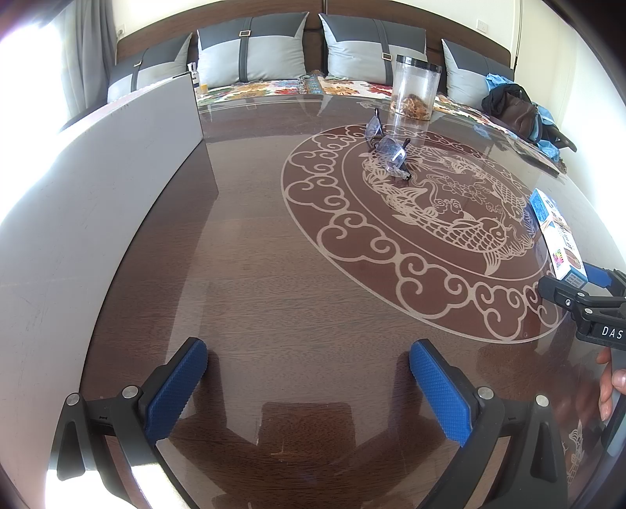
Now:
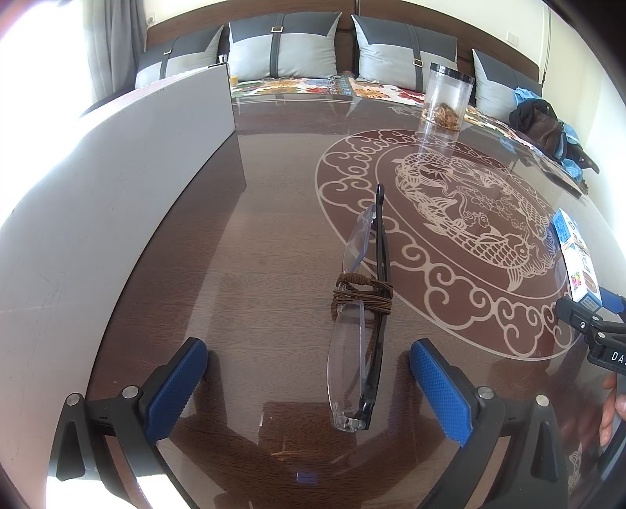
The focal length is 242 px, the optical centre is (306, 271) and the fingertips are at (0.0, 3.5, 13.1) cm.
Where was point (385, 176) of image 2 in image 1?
[352, 171]
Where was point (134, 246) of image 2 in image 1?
[107, 264]
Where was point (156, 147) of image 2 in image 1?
[125, 163]
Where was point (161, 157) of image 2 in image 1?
[130, 173]
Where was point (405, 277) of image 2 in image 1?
[374, 271]
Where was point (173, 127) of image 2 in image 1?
[140, 141]
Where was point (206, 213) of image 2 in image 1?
[177, 224]
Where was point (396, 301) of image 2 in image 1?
[367, 295]
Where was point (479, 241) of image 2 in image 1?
[451, 228]
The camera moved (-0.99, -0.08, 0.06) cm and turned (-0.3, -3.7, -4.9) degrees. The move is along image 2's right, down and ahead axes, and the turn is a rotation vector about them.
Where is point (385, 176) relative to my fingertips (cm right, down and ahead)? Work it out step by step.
Match in image 1: (352, 171)
Lens distortion: small
Corrected for the turn = (352, 171) rotated by (0.3, 3.7, 4.9) degrees = (377, 173)
Shift in x = 377 - 385 = -8 px, too small to triangulate
Estimated depth ≈ 20.5 cm
Right of the camera ≈ 7.4 cm
Down from the camera ≈ -8.9 cm
From the fingertips = (right, down, depth) - fingertips = (7.4, -8.9, 20.5) - (0.0, 3.5, 13.1) = (7.4, -12.4, 7.4) cm
Is that point where the fingertips would close? no
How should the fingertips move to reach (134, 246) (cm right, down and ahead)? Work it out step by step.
Match in image 1: (107, 264)
Lens distortion: too large to triangulate
Estimated depth ≈ 14.0 cm
Right of the camera ≈ -12.3 cm
Down from the camera ≈ -1.8 cm
From the fingertips = (right, down, depth) - fingertips = (-12.3, -1.8, 14.0) - (0.0, 3.5, 13.1) = (-12.3, -5.3, 0.9) cm
Is that point where the fingertips would close? no
